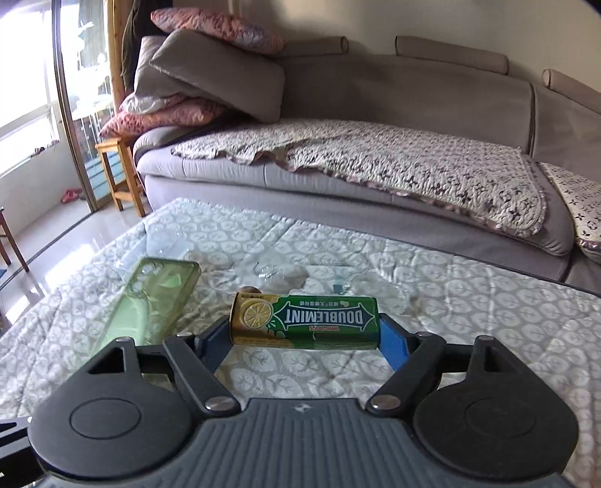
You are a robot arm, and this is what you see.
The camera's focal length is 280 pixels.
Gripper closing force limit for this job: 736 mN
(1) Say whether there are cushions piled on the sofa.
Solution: Yes, there are cushions piled at the left end of the sofa.
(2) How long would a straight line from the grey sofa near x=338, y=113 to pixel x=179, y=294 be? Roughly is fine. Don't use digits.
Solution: one thousand forty-three millimetres
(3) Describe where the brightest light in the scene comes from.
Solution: The brightest light comes from the window area on the left.
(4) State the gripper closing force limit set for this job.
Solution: The gripper closing force limit is 736 mN.
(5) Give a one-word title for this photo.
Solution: Gripping
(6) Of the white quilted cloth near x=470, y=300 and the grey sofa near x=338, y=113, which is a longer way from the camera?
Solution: the grey sofa
